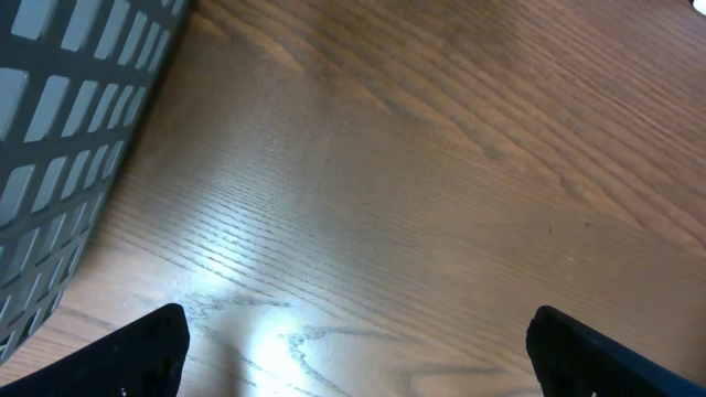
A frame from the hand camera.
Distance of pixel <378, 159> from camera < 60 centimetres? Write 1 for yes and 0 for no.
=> 1
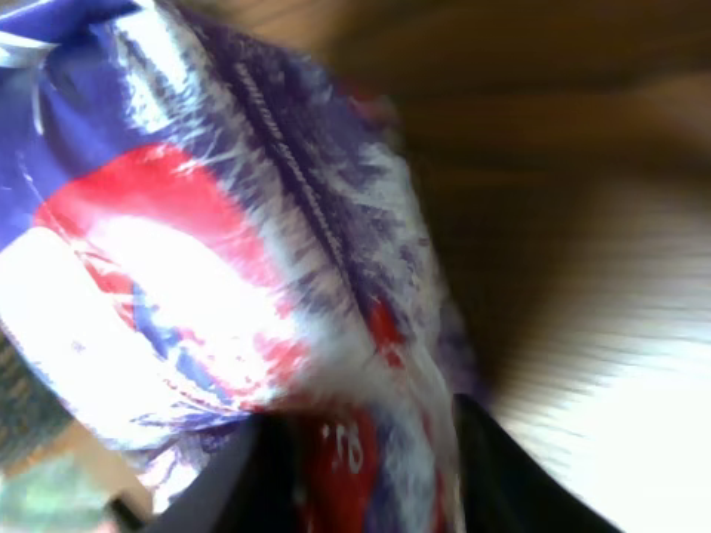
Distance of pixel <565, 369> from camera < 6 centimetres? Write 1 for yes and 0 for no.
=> 0
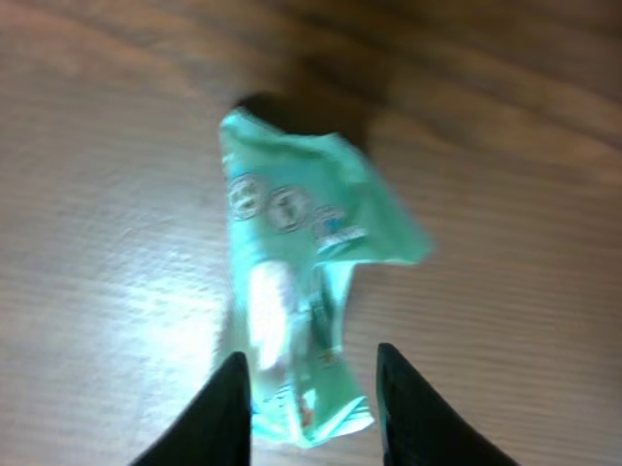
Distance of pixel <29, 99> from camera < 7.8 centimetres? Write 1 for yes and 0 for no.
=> 0
